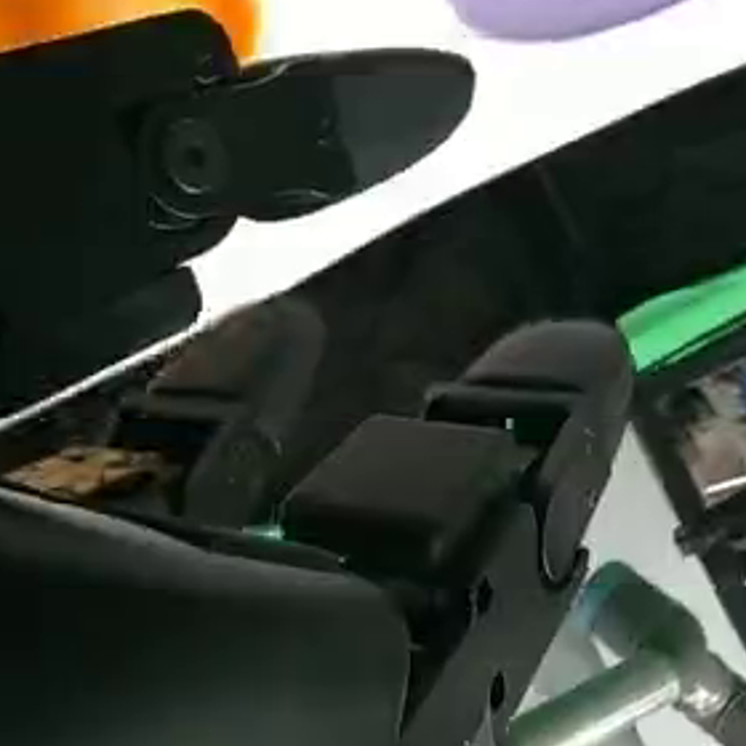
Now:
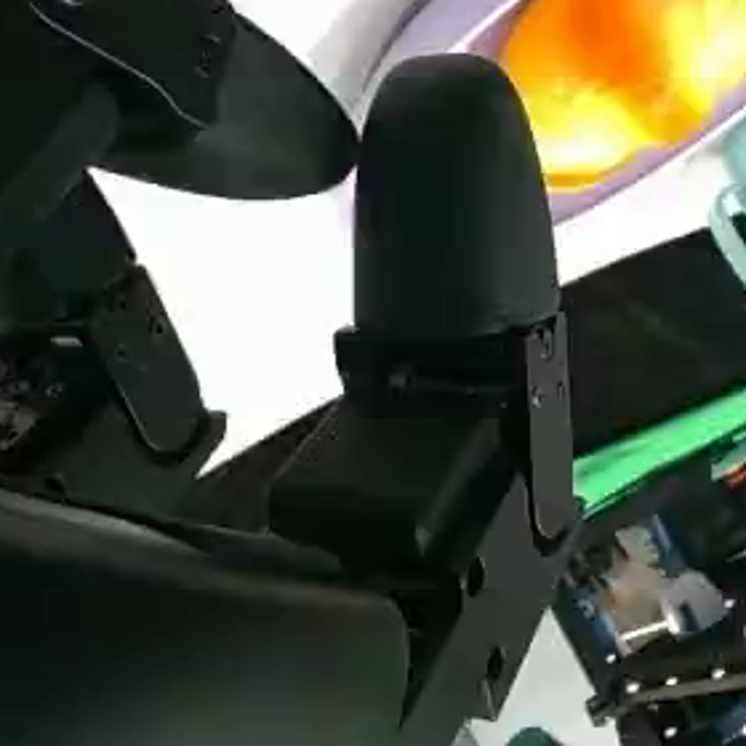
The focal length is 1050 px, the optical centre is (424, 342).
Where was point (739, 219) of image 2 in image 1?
out of view
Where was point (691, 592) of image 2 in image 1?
out of view
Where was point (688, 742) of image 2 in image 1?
out of view
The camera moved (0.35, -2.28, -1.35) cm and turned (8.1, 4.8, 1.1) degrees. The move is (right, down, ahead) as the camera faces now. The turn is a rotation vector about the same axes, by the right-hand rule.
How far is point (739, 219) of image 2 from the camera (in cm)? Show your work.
Match in image 1: out of view, so can't triangulate
Depth ≈ 56.4 cm
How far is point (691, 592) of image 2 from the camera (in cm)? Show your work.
Match in image 1: out of view, so can't triangulate
Depth ≈ 400.8 cm
